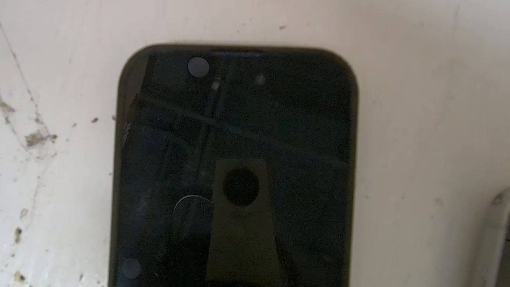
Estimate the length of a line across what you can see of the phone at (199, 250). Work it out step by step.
Physical size ≈ 7.5 cm
Opposite edges: (111, 246), (348, 257)
Size in the image = √((348 - 111)² + (257 - 246)²) = 237 px
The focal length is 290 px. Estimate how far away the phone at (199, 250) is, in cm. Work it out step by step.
Depth = focal length × physical size / size in the image = 290 × 7.5 / 237 = 9.2 cm
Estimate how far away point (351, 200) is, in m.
0.091
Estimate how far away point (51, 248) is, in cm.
10.2
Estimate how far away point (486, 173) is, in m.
0.099
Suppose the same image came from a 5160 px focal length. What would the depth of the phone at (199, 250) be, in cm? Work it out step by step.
Depth = focal length × physical size / size in the image = 5160 × 7.5 / 237 = 163.3 cm
